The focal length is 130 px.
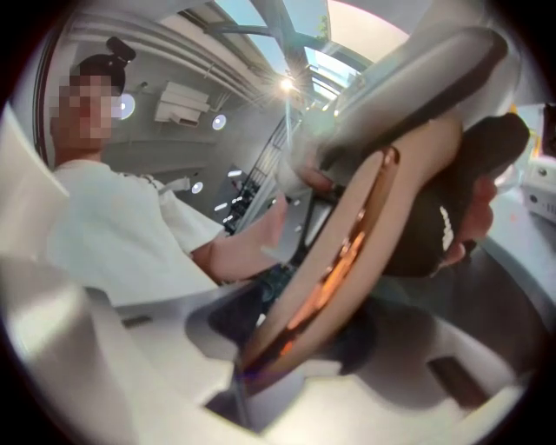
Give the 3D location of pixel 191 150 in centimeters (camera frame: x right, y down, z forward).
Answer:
(-384.8, -297.2, 466.8)

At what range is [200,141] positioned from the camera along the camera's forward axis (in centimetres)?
464.9

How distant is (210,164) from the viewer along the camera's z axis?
21.141 ft

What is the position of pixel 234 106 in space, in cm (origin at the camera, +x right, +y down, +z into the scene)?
(-199.3, -487.8, 445.1)

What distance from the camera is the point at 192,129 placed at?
3.875m

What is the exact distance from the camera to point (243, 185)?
6.417m

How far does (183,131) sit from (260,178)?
372.2cm

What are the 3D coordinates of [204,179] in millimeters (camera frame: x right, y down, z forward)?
(-4466, -2348, 6936)

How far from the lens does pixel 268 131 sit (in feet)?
16.003

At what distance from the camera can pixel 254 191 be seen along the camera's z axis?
6.354 metres

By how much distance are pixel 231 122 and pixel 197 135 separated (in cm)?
176.5

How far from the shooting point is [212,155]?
6.119m

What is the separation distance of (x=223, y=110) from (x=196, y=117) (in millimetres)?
2210

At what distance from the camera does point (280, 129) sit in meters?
4.658

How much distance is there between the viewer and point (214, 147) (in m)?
5.654
